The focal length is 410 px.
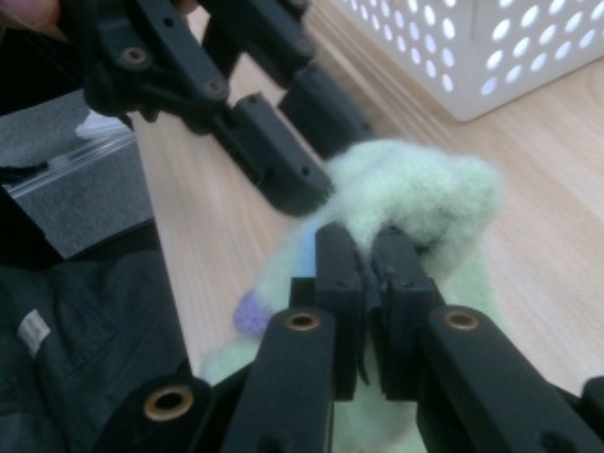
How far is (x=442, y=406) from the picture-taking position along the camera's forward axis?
0.065 m

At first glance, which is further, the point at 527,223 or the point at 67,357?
the point at 67,357

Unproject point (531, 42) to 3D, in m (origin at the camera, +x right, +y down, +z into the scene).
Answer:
(0.107, -0.086, 0.186)

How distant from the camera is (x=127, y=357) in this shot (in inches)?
11.55

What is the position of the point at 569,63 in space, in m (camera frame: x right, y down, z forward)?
(0.142, -0.087, 0.211)

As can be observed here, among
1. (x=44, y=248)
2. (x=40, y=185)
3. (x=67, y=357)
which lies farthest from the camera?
(x=40, y=185)

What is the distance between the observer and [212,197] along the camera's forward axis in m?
0.231

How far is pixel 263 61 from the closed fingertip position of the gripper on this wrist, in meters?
0.090

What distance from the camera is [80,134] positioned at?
120.9 centimetres

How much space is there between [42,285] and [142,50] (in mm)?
290

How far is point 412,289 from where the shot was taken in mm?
73

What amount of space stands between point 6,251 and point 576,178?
482 mm

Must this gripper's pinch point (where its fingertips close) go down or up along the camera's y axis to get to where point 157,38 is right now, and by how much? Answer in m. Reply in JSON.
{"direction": "up", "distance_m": 0.063}

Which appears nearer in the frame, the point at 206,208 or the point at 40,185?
the point at 206,208

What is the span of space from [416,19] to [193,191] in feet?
0.490

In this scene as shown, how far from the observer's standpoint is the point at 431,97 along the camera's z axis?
0.235m

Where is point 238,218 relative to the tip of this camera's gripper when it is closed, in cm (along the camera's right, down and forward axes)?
(-4.7, -1.3, 10.8)

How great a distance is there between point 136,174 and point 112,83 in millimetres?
1050

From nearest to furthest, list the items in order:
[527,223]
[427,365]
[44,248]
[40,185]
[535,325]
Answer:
[427,365] < [535,325] < [527,223] < [44,248] < [40,185]

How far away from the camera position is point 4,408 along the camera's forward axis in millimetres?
238

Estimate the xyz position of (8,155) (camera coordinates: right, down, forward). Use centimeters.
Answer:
(-89.1, -21.5, 127.1)

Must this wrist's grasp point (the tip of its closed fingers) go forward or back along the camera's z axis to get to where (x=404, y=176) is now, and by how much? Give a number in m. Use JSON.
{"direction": "back", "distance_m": 0.021}

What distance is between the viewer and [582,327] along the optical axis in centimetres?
15.3

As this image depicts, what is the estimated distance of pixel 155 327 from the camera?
0.994 feet

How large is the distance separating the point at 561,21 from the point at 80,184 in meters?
1.191

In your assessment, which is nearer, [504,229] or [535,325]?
[535,325]
